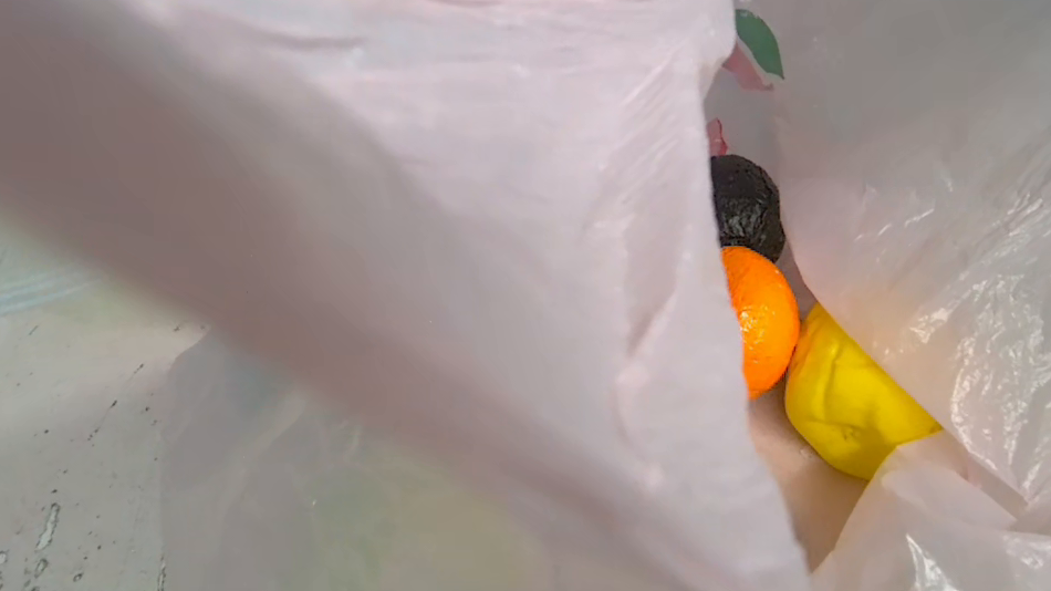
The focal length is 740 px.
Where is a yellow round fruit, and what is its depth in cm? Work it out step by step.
Position in the image: (853, 411)
Endpoints: (805, 439), (879, 365)
Apparent span = √((879 − 805)² + (439 − 365)²) = 105 px
Real span ≈ 4.0 cm
Distance from the camera = focal length × real span ÷ apparent span = 740 × 4.0 ÷ 105 = 28.2 cm
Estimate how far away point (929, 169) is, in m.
0.257
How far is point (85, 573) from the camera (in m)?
0.268
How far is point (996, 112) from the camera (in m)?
0.239
